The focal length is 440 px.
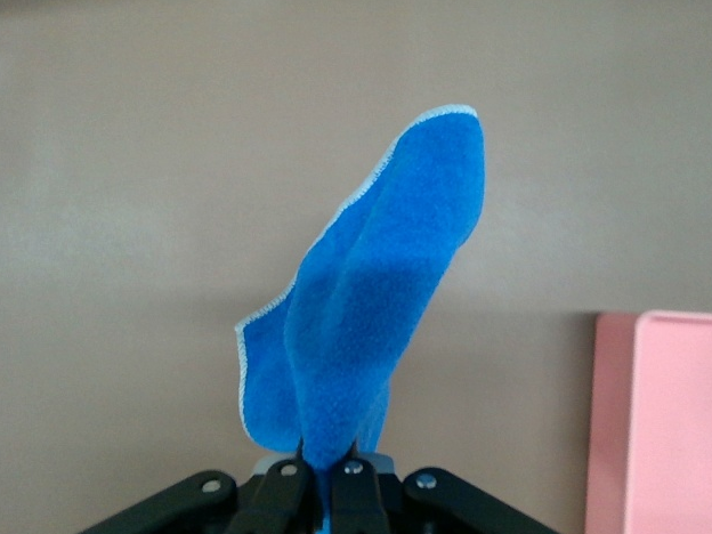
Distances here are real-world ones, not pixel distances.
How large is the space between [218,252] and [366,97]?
0.231m

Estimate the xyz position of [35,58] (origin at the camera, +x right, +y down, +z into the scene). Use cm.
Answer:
(-37.3, -24.3, 51.8)

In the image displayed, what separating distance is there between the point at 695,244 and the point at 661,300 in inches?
2.47

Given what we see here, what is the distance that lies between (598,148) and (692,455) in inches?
12.35

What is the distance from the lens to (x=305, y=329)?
0.602 feet

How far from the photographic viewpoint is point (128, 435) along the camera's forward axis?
19.80 inches

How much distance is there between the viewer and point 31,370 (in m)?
0.520

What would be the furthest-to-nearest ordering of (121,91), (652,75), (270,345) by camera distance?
(121,91) > (652,75) > (270,345)

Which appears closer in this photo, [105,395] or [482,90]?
[482,90]

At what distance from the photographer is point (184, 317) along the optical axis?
493 mm

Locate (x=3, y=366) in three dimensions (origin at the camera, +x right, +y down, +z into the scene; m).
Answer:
(-0.418, 0.119, 0.525)

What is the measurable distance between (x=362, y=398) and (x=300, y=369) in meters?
0.027

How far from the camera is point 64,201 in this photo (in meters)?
0.514

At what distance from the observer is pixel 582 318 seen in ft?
1.431

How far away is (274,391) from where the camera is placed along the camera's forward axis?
19.2 cm

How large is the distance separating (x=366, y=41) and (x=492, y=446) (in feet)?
1.448

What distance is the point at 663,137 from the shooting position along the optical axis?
1.395ft

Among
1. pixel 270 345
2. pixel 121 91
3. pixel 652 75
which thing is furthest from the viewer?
pixel 121 91

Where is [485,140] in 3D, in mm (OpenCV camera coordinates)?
(132, -129, 449)

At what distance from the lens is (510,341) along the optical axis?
1.464 feet

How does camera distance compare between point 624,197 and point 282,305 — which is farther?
point 624,197

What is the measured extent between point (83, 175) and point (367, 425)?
19.52 inches
